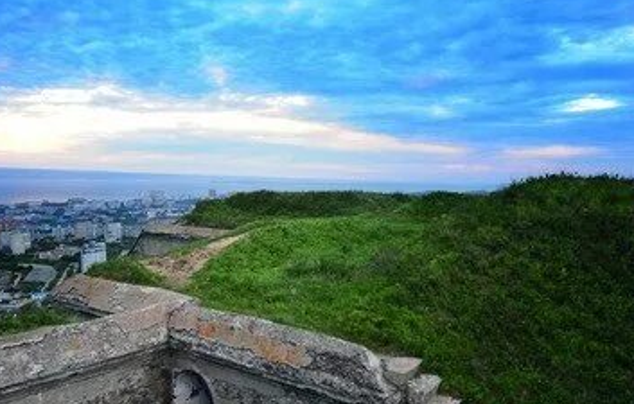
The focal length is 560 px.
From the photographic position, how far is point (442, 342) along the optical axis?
9.47 m

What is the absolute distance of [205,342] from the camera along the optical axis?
363 inches

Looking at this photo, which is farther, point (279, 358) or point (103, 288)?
point (103, 288)

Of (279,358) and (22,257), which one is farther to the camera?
(22,257)

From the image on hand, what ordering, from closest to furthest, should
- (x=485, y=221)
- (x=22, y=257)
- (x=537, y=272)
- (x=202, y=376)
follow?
(x=202, y=376)
(x=537, y=272)
(x=485, y=221)
(x=22, y=257)

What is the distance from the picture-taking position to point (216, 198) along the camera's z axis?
2550 centimetres

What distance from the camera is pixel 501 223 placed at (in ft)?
44.9

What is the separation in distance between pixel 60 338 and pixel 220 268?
192 inches

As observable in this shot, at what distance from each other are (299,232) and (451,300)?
17.8ft

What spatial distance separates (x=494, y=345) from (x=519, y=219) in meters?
4.72

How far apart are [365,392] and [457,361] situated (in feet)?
6.64

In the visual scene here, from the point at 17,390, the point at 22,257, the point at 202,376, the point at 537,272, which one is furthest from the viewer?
the point at 22,257

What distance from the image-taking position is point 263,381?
8.71 m

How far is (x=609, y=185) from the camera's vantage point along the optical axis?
47.6 ft

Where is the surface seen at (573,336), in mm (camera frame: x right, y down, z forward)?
(4322, 2370, 9684)

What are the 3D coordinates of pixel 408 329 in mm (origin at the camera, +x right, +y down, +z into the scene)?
(1565, 2290, 9701)

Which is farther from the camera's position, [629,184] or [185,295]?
[629,184]

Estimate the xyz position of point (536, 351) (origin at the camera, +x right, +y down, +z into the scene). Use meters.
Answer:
(3.64, 2.58, 9.47)

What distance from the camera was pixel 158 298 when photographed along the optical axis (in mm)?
10070

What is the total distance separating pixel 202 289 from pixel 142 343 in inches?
92.3

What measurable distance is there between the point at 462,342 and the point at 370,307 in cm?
176

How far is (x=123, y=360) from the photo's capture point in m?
9.03

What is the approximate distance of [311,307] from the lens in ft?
34.3
